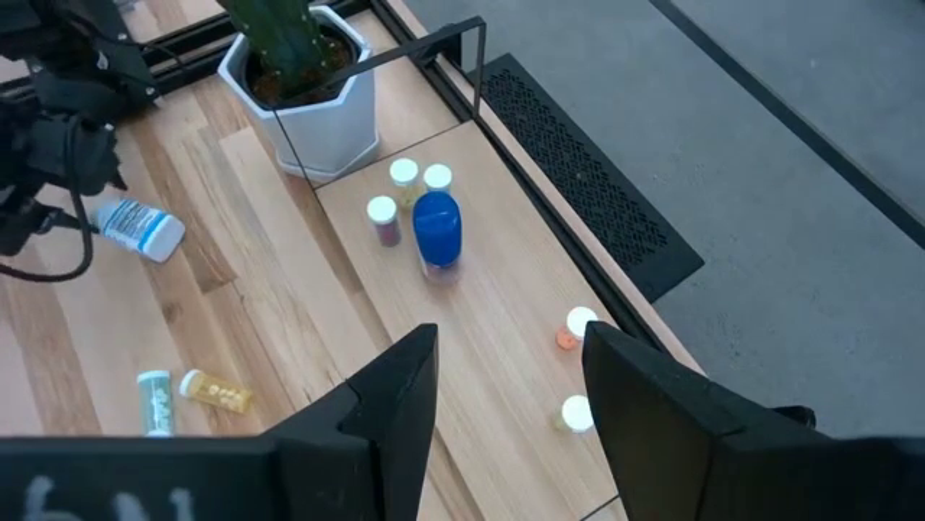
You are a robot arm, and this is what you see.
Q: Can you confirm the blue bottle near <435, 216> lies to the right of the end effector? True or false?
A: False
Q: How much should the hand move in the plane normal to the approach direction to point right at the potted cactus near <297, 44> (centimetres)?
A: Left by 16.1 centimetres and up by 9.1 centimetres
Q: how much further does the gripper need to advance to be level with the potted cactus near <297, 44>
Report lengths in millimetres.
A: 357 millimetres
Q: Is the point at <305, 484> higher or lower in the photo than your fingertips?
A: Lower
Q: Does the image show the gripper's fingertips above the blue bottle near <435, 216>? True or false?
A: False
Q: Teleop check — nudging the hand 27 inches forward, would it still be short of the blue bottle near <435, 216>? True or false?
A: False
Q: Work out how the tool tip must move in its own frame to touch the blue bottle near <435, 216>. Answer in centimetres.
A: Left by 3.7 centimetres, down by 4.7 centimetres and forward by 28.5 centimetres
